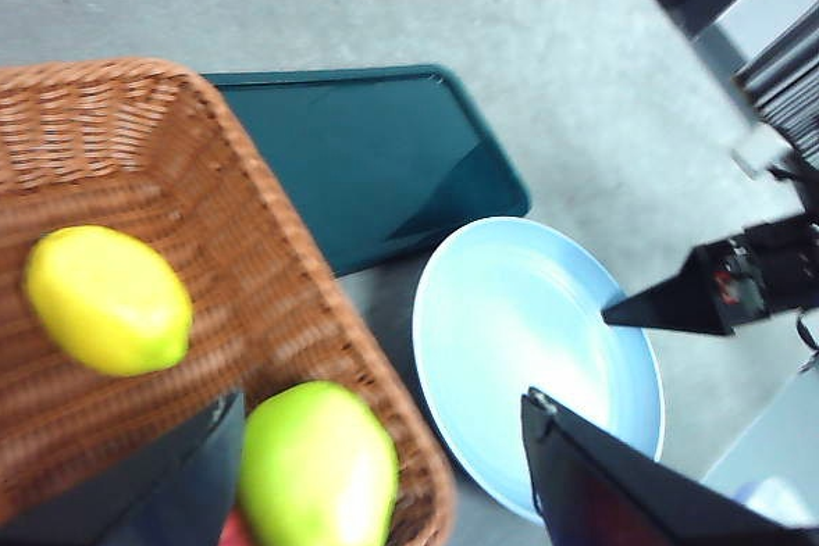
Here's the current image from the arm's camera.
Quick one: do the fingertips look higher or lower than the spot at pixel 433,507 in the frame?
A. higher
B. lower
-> A
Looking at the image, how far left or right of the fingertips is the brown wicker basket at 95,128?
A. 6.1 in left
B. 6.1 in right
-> A
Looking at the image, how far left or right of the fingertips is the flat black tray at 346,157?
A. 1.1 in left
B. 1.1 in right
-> A
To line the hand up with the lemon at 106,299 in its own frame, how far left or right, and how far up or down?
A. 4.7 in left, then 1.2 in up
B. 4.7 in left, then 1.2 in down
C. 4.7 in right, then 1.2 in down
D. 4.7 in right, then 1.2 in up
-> B
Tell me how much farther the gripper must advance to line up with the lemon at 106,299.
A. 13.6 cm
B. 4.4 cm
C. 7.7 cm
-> A
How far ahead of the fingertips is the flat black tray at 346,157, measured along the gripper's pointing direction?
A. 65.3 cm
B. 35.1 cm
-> B
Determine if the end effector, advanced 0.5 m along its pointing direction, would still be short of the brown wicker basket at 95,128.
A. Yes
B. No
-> B
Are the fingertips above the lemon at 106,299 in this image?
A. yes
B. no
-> B
